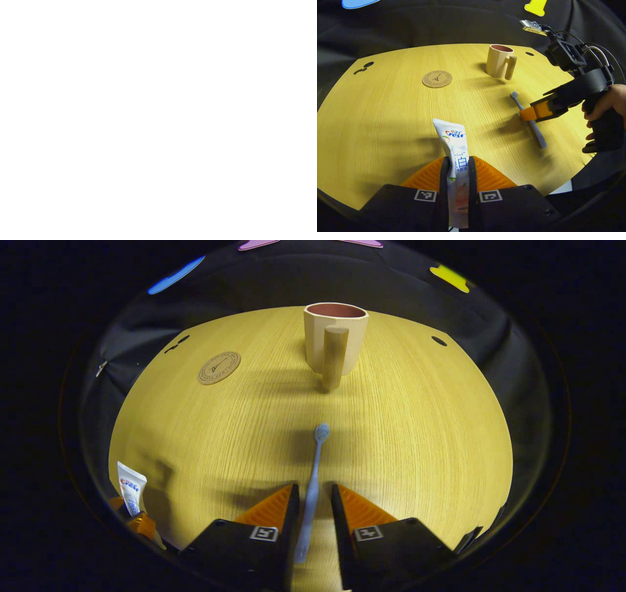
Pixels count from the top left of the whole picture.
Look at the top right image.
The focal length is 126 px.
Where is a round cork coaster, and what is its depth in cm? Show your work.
Pixel: (437, 79)
Opposite edges: (422, 79), (452, 79)
Apparent span = 452 - 422 = 30 px
Actual span ≈ 9.0 cm
Distance = focal length * actual span / apparent span = 126 * 9.0 / 30 = 37.8 cm
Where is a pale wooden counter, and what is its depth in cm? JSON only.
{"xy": [373, 116], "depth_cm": 25.3}
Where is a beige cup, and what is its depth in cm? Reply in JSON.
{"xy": [498, 61], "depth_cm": 33.5}
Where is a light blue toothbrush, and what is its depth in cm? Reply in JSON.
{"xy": [537, 134], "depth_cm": 22.5}
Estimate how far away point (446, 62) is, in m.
0.44
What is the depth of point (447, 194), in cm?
6.9
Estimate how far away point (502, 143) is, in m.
0.22
